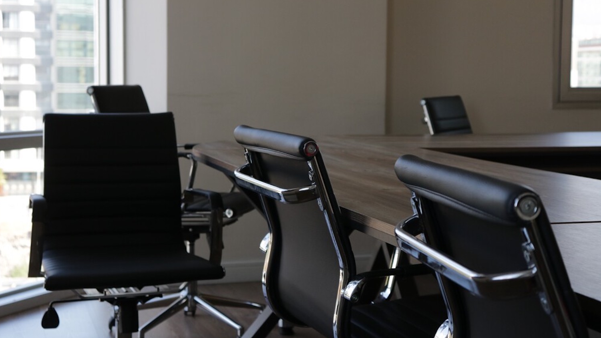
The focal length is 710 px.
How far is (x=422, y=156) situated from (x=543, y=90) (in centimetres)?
264

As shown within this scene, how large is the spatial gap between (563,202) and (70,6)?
3.05 m

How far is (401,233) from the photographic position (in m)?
1.06

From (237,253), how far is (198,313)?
0.70 metres

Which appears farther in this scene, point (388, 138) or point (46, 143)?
point (388, 138)

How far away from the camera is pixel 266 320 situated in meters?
2.85

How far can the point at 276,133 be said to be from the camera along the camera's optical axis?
1.61 metres

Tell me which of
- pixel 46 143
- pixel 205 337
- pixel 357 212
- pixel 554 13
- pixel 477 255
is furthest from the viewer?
pixel 554 13

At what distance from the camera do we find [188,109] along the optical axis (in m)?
3.94

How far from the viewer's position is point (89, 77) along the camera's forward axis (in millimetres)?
4070

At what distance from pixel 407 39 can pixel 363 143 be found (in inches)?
66.6

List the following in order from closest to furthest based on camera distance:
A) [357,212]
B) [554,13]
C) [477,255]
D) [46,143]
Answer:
[477,255] < [357,212] < [46,143] < [554,13]

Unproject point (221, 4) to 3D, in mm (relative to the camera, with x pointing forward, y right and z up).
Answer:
(3966, -445, 929)

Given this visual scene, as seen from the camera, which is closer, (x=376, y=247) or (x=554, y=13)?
(x=376, y=247)

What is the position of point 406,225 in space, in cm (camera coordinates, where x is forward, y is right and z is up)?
(113, 17, -9)

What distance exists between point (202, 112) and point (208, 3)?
607 mm

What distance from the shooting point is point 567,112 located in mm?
5111

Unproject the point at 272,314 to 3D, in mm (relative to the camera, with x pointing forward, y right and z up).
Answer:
(2844, -112, -585)

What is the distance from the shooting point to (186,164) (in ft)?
13.1

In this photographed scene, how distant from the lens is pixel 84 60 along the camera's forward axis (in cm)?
402

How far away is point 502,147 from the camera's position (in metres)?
3.22

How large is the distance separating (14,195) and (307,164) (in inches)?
101

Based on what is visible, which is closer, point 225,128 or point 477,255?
point 477,255
